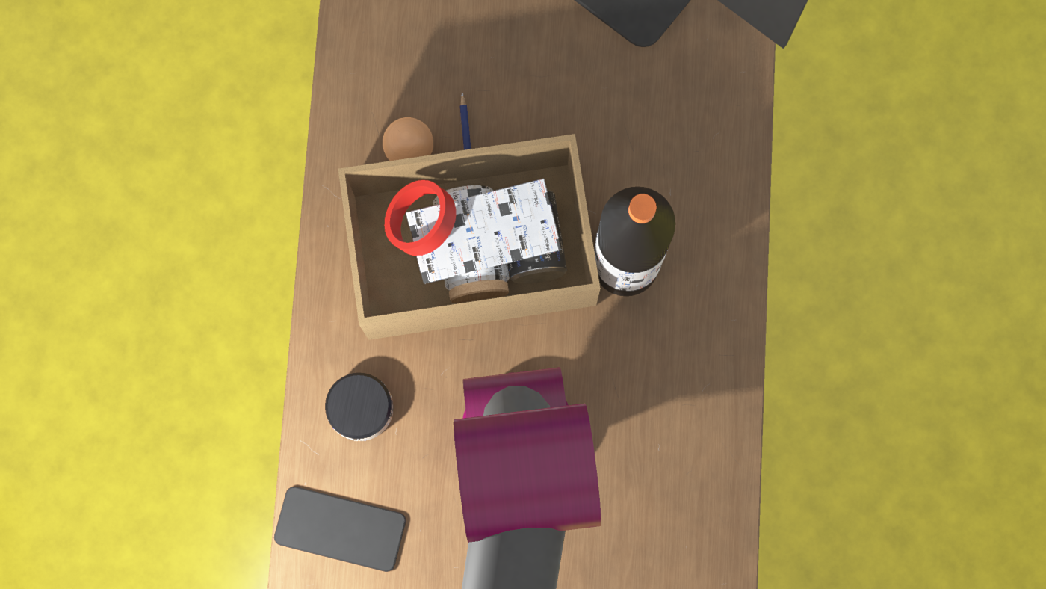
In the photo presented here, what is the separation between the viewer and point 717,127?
6.855 ft

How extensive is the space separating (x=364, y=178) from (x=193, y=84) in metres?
1.160

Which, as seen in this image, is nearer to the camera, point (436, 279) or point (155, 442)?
point (436, 279)

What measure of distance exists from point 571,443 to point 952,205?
6.078 feet

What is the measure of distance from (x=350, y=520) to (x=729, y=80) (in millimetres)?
768

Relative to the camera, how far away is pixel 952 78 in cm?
303.1

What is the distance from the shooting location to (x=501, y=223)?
6.411 ft

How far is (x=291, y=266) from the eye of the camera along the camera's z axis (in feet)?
9.731

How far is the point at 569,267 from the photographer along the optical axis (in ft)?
6.732

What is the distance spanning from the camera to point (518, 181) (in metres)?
2.074

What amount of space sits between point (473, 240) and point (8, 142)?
4.681 ft

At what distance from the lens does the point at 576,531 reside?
1.992 meters

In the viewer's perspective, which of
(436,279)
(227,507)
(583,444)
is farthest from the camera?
(227,507)

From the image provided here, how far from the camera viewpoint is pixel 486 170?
204.4cm

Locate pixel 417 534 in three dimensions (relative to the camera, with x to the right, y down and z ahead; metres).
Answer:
(-0.135, 0.306, 1.992)

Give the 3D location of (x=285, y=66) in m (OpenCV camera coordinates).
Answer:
(-0.461, -0.442, 3.039)

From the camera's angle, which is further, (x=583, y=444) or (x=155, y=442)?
(x=155, y=442)
